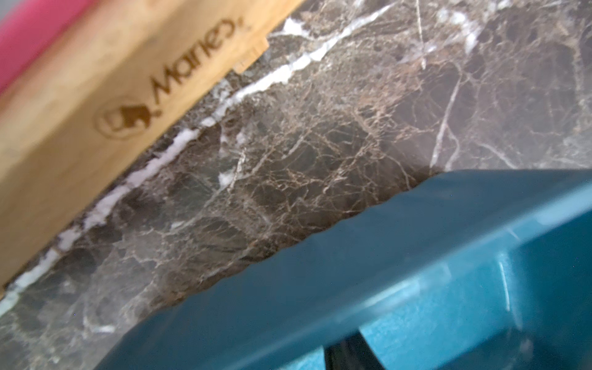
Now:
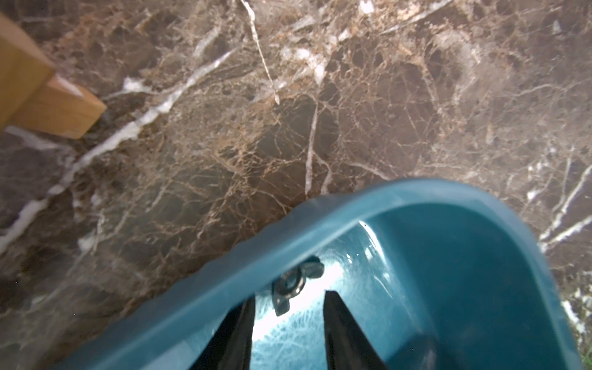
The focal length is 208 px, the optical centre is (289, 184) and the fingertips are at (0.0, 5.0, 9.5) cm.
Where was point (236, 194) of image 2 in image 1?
[365, 156]
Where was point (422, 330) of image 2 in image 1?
[521, 325]
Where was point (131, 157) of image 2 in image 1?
[279, 101]
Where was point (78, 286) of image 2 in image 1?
[212, 219]
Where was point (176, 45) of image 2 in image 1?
out of view
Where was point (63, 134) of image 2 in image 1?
[232, 66]
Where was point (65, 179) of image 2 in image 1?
[217, 113]
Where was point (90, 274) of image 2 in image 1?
[224, 209]
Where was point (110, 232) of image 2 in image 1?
[247, 173]
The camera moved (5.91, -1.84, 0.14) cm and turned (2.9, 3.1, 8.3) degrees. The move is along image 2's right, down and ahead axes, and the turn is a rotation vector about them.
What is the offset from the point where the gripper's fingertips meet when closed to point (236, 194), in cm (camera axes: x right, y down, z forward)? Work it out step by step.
Same point in image 1: (365, 156)
Lens distortion: small
With the camera's turn undone = (365, 156) rotated by (-2.9, -3.1, -8.3) degrees = (348, 157)
Disparity in x = 348 - 236 = 112 px
Pixels from centre = 348 - 289 = 59 px
Depth = (focal length × move right - pixels from centre × move ahead) / disparity = (208 × 5.91 - 59 × 0.14) / 112 = (1229.28 - 8.26) / 112 = 1221.02 / 112 = 10.9 cm
Right of the camera = (x - centre x) × depth / focal length = (236 - 289) × 10.9 / 208 = -2.8 cm
Down from the camera = (y - centre y) × depth / focal length = (194 - 184) × 10.9 / 208 = 0.5 cm
Offset = (right, down, depth) - fingertips = (-2.8, 0.5, 10.9) - (0.0, 5.0, 9.5) = (-2.8, -4.5, 1.4) cm
Is that point where the fingertips would close? no
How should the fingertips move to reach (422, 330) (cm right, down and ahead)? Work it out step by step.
Same point in image 1: (521, 325)
Lens distortion: small
With the camera's turn undone = (521, 325) rotated by (-2.9, -3.1, -8.3) degrees = (521, 298)
Disparity in x = 521 - 422 = 99 px
Pixels from centre = 521 - 289 = 232 px
Depth = (focal length × move right - pixels from centre × move ahead) / disparity = (208 × 5.91 - 232 × 0.14) / 99 = (1229.28 - 32.48) / 99 = 1196.8 / 99 = 12.1 cm
Right of the camera ≈ 7.8 cm
Down from the camera ≈ 8.0 cm
Offset = (right, down, depth) - fingertips = (7.8, 8.0, 12.1) - (0.0, 5.0, 9.5) = (7.8, 3.0, 2.6) cm
Is that point where the fingertips would close? no
